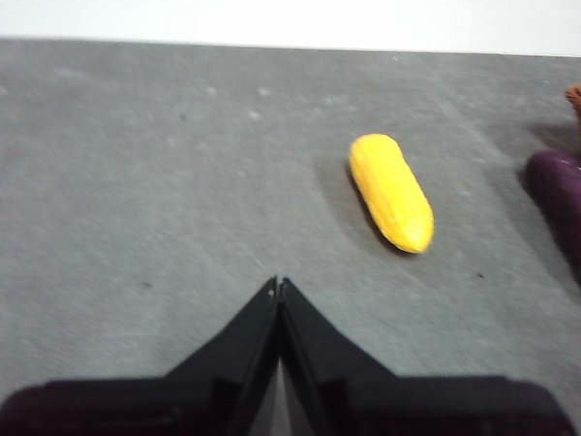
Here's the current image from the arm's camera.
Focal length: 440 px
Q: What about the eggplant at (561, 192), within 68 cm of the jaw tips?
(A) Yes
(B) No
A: A
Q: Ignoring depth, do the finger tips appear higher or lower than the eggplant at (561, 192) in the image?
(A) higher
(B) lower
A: B
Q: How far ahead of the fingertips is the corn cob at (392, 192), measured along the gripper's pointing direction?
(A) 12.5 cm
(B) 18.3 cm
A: B
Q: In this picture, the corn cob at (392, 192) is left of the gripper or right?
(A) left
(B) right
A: B
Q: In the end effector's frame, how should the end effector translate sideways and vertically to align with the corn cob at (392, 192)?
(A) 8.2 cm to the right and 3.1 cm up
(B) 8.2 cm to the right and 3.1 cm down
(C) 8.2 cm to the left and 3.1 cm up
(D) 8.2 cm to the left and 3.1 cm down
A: B
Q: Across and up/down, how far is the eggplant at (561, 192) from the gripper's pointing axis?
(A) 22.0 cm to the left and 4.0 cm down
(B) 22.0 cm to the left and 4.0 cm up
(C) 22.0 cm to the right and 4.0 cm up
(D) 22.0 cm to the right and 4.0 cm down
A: D
